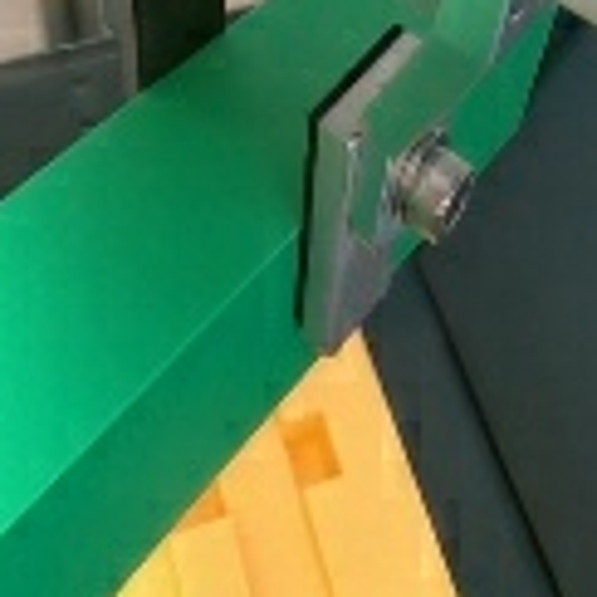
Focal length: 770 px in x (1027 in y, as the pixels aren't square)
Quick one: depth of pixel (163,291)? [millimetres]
It's roughly 127 mm from the lens.
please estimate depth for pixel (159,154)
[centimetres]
It's 14.5 cm away.
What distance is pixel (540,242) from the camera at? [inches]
Approximately 19.2 in.
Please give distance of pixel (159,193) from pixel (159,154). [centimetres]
That's roughly 0.8 cm.
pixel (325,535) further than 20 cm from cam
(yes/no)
yes
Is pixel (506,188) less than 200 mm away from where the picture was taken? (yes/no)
no
